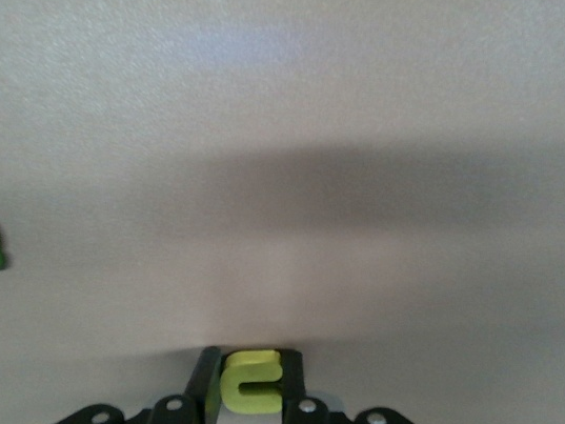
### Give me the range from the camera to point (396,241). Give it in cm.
Estimated at 14.6 cm.

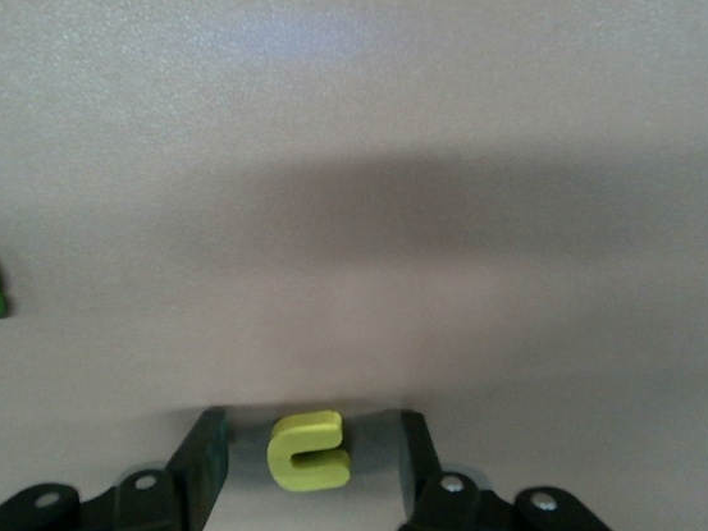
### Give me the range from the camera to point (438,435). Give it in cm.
Estimated at 15.7 cm.

